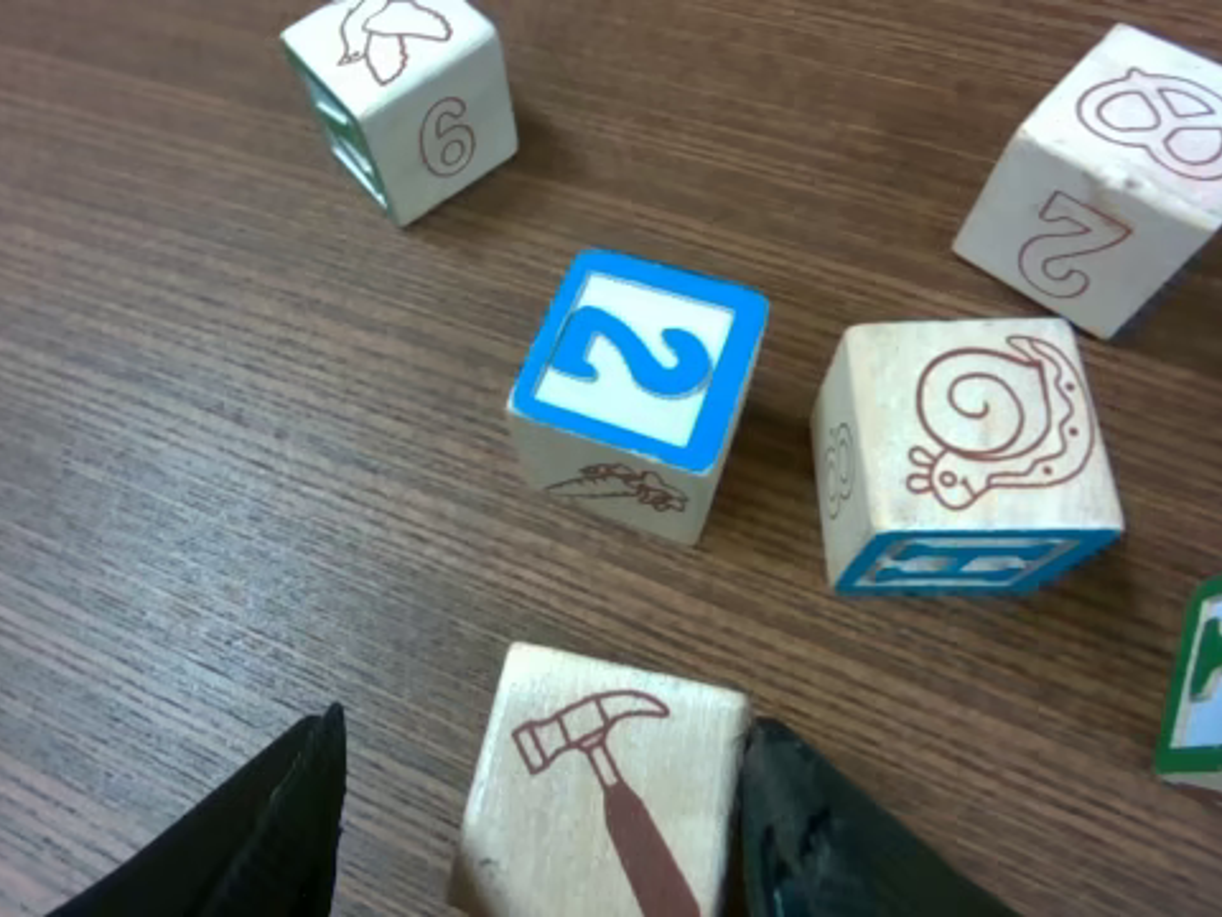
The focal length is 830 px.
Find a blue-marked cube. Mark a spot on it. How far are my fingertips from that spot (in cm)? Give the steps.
Where the fingertips would meet: at (540, 759), depth: about 9.5 cm
Blue-marked cube: at (632, 383), depth: about 11.6 cm
Ahead = object depth - fingertip depth = 11.6 - 9.5 = 2.1 cm
Right of the fingertips: about 1.3 cm
Down from the fingertips: about -4.5 cm
Total distance = sqrt(ahead^2 + right^2 + down^2) = sqrt(2.1^2 + 1.3^2 + (-4.5)^2) = 5.1 cm
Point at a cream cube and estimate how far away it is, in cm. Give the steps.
Position in the image: (1141, 154)
Edges: (1040, 106), (1208, 238)
Apparent span = sqrt((1208 - 1040)^2 + (238 - 106)^2) = 214 px
Actual span: about 3.1 cm
Depth = focal length * actual span / apparent span = 830 * 3.1 / 214 = 12.0 cm
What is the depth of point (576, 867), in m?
0.086
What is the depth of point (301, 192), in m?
0.177
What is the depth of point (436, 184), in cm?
16.7
